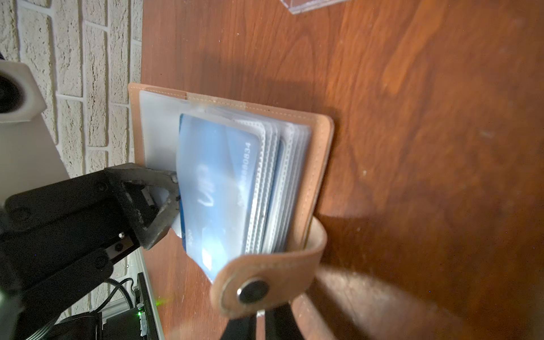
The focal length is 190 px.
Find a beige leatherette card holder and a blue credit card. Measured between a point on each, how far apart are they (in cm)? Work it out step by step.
Beige leatherette card holder: pixel (280, 265), depth ≈ 6.6 cm
Blue credit card: pixel (218, 149), depth ≈ 9.1 cm
Gap across the image ≈ 4.8 cm
Depth gap = 9.1 − 6.6 = 2.5 cm
Total distance = √(gap across the image² + depth gap²) = √(4.8² + 2.5²) = 5.4 cm
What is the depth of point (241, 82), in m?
0.125
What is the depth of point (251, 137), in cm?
7.5
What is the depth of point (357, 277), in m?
0.071
